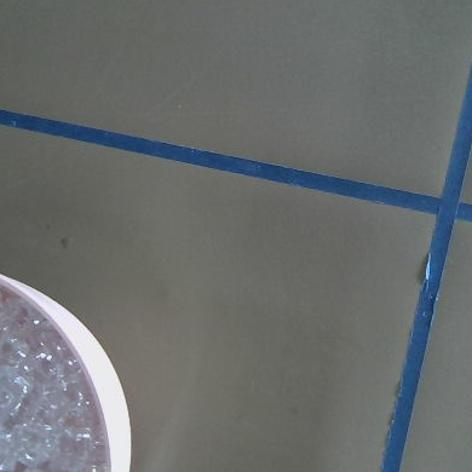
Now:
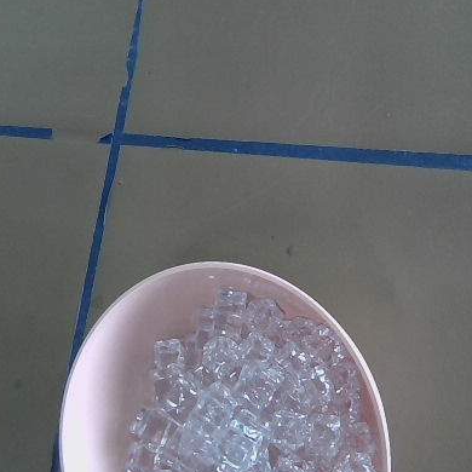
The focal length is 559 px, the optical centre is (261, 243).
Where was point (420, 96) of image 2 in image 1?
[213, 91]
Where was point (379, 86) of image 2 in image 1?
[173, 74]
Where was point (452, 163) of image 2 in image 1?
[237, 167]
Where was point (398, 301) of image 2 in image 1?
[172, 306]
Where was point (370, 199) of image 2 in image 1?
[154, 195]
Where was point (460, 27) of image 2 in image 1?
[259, 24]
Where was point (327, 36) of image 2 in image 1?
[124, 10]
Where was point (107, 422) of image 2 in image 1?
out of view
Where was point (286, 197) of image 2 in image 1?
[65, 183]
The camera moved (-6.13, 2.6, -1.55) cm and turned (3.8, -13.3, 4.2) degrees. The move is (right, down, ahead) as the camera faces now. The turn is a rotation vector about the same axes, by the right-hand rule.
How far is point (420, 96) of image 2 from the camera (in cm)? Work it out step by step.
In image 1: (213, 91)
Lens distortion: small
Without the rotation = (213, 91) rotated by (-3.8, 13.3, -4.2) degrees = (334, 129)
Parallax in x = 334 − 420 = -86 px
Pixels from centre = 334 − 261 = 73 px
Depth = (focal length × move right − pixels from centre × move ahead) ÷ parallax = (559 × (-6.13) − 73 × (-1.55)) ÷ (-86) = (-3426.67 − (-113.15)) ÷ (-86) = -3313.52 ÷ (-86) = 38.5 cm
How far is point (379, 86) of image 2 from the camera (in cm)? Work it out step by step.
In image 1: (173, 74)
Lens distortion: small
Without the rotation = (173, 74) rotated by (-3.8, 13.3, -4.2) degrees = (293, 117)
Parallax in x = 293 − 379 = -86 px
Pixels from centre = 293 − 261 = 32 px
Depth = (focal length × move right − pixels from centre × move ahead) ÷ parallax = (559 × (-6.13) − 32 × (-1.55)) ÷ (-86) = (-3426.67 − (-49.6)) ÷ (-86) = -3377.07 ÷ (-86) = 39.3 cm
